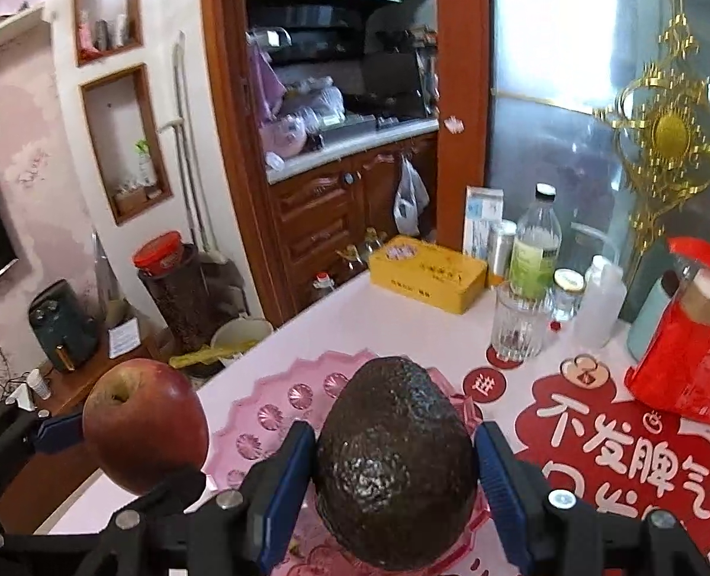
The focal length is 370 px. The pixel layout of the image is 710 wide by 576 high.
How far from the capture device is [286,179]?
1327mm

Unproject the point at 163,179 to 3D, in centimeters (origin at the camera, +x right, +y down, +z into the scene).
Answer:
(-81.9, -48.1, 134.9)

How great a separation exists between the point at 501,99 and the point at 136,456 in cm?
65.4

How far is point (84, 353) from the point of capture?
1.089 m

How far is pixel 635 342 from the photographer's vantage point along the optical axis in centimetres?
42.2

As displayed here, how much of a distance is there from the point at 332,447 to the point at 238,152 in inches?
44.89

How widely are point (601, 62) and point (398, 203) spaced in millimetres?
1426

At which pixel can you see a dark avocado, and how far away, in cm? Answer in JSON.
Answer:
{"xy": [397, 462], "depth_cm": 8.9}

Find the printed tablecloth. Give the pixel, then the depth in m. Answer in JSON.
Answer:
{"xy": [619, 459], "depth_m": 0.304}

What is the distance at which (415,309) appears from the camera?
56.8 centimetres

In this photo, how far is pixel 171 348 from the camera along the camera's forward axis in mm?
1367

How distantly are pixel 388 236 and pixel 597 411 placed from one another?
1.579 metres

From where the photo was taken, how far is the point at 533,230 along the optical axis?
485 millimetres

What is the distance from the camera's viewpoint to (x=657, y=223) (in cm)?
41.5

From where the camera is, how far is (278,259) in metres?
1.343

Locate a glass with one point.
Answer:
(518, 326)

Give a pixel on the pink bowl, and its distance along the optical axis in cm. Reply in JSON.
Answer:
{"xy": [274, 418], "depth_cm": 37.5}

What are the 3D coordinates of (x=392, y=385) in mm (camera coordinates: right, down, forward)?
(12, 32, 115)

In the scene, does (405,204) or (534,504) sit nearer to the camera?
(534,504)

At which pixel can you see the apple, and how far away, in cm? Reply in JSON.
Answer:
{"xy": [144, 424], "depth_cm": 12.9}

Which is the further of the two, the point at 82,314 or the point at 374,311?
the point at 82,314
